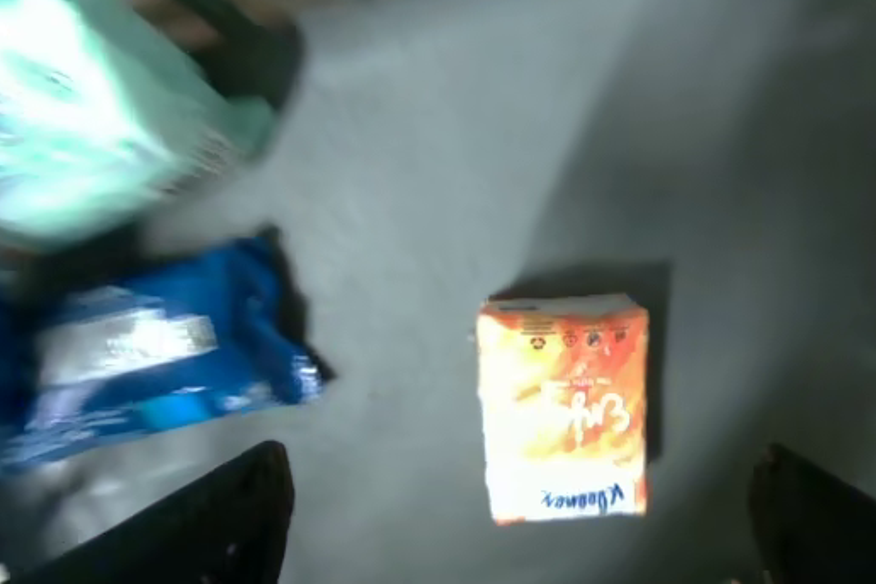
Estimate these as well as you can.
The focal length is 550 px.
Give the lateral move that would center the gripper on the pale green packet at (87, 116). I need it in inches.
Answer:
Left: 3.9in.
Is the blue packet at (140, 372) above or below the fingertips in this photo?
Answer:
Above.
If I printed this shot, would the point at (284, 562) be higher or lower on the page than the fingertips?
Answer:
Lower.
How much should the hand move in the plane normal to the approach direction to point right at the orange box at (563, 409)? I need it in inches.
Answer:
Right: 0.6in / down: 1.5in.
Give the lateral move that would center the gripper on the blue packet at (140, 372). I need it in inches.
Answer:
Left: 4.5in.
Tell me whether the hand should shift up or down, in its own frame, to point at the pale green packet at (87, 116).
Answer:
Up.
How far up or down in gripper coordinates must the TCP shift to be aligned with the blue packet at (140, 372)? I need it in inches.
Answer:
Down: 1.1in.
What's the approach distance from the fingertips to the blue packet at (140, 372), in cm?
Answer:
6.7cm.
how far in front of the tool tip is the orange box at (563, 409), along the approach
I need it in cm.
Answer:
6.5cm.
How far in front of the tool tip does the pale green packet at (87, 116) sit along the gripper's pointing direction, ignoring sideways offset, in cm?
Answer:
6.0cm.
